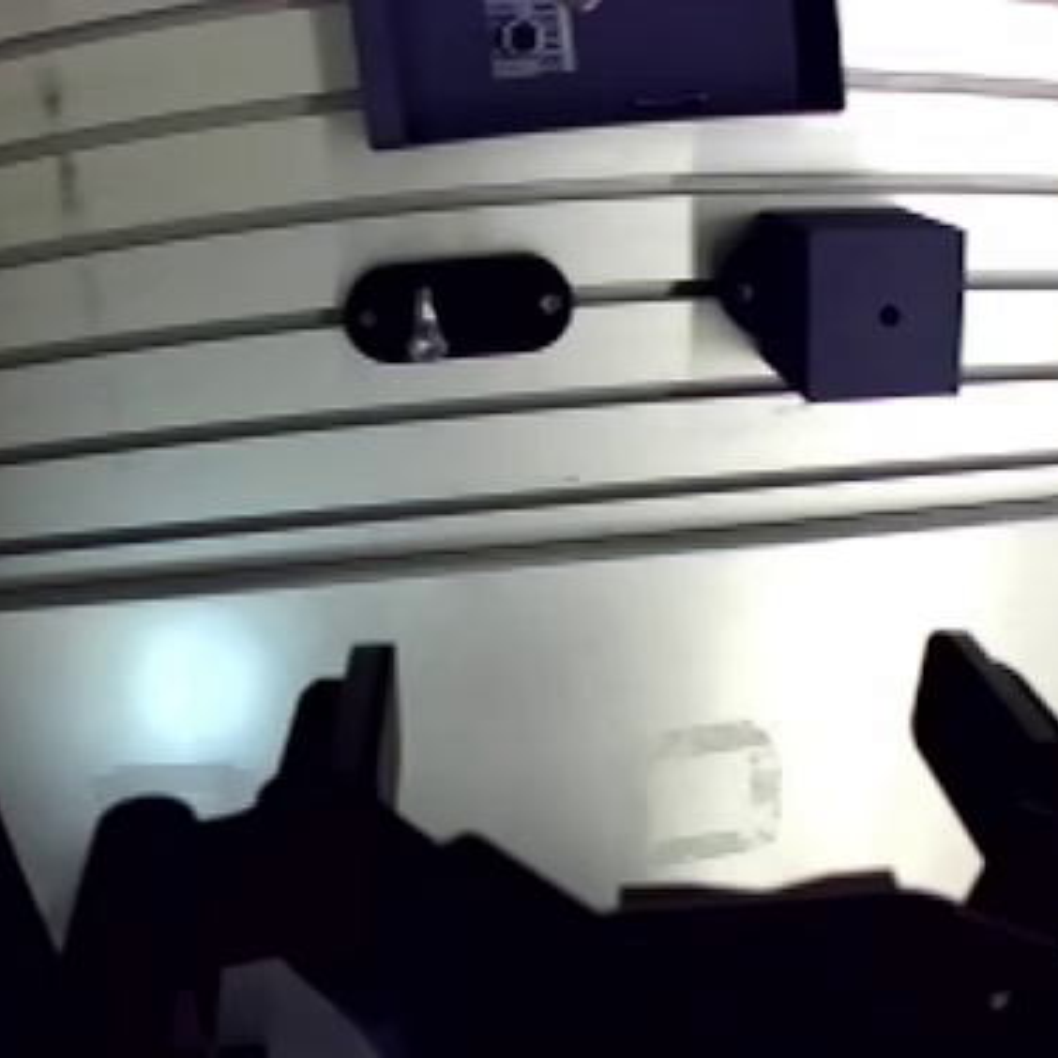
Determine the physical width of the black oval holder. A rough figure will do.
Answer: 45 mm.
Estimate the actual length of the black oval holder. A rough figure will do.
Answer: 106 mm.
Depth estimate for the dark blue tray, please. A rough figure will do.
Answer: 443 mm.
